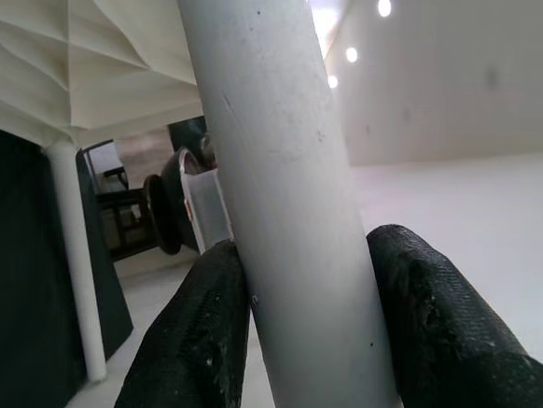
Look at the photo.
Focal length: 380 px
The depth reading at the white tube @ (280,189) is 75 mm.
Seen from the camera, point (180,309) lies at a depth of 68 mm.
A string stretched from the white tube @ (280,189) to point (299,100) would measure 18 mm.
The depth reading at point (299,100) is 74 mm.
